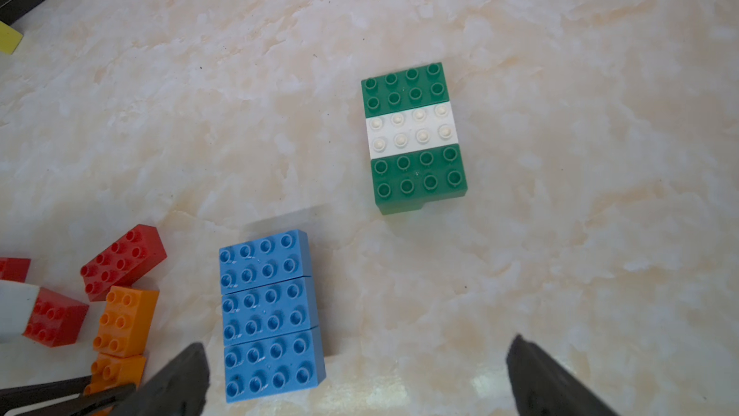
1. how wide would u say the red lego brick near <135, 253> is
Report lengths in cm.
3.6
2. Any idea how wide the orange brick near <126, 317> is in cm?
4.0
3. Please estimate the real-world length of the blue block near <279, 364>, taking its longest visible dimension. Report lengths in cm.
6.8
